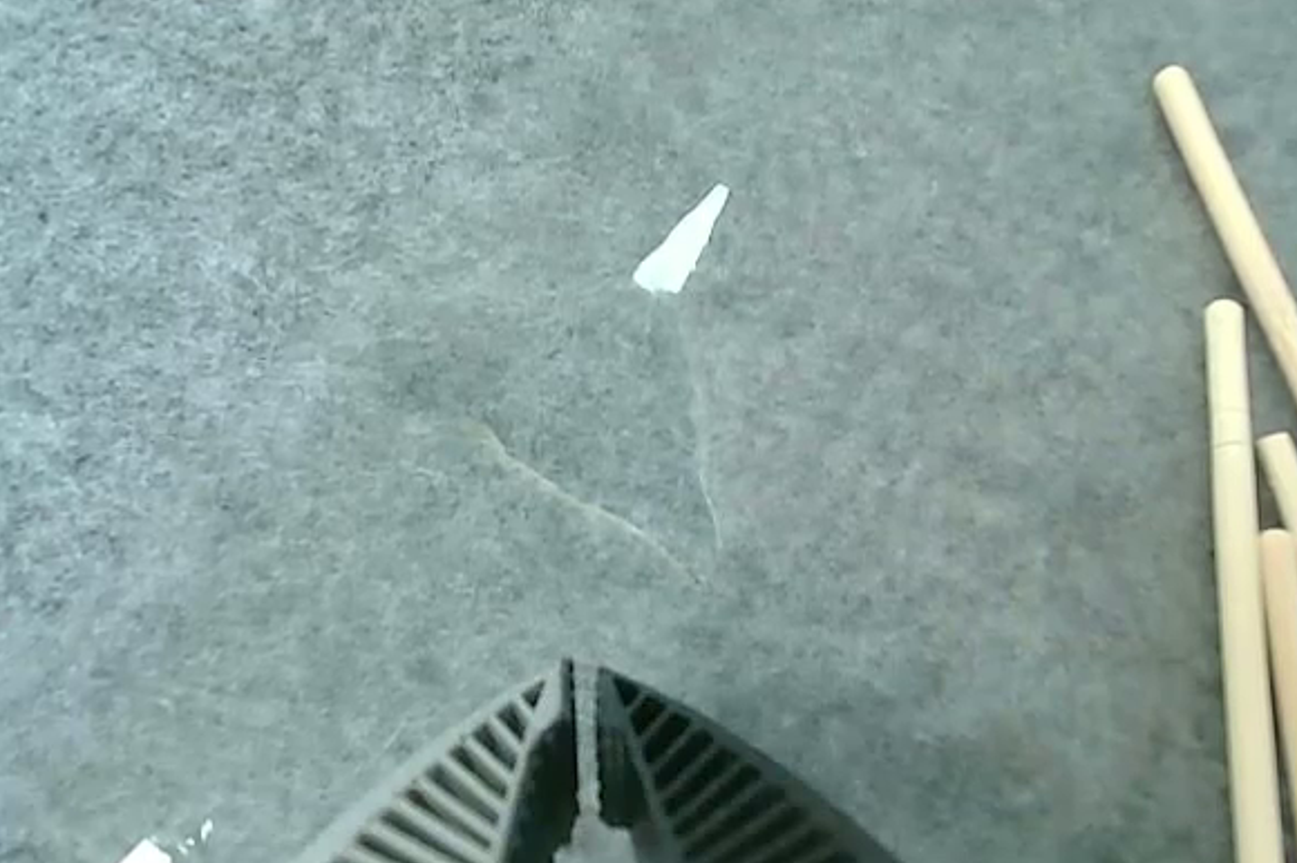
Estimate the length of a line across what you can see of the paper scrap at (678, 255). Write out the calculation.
Real size ≈ 2.1 cm
Endpoints: (646, 290), (723, 209)
Size in pixels = √((723 − 646)² + (290 − 209)²) = 112 px
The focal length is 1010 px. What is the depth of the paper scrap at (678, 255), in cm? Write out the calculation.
Depth = focal length × real size / size in pixels = 1010 × 2.1 / 112 = 18.9 cm
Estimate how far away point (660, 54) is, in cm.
19.1
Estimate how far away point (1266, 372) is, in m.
0.169
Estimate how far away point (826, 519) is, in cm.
16.5
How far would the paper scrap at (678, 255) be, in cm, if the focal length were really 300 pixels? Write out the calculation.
Depth = focal length × real size / size in pixels = 300 × 2.1 / 112 = 5.6 cm
